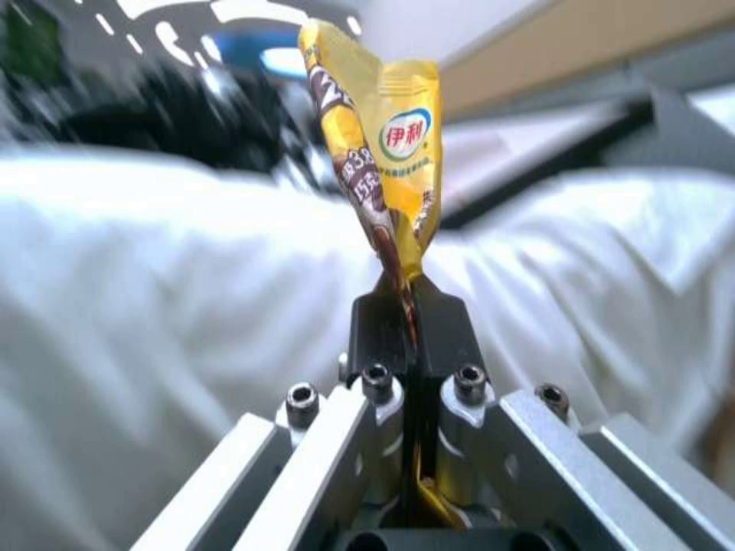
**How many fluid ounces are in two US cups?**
Two US cups hold 16 US fluid ounces.

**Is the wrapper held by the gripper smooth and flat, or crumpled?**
The wrapper is crumpled and twisted.

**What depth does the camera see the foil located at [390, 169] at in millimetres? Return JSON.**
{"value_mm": 133}

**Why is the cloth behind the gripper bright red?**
It isn't red; it's white.

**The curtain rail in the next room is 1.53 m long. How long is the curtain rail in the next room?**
1.53 m

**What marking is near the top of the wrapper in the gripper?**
It has an oval logo with red Chinese characters on a white background.

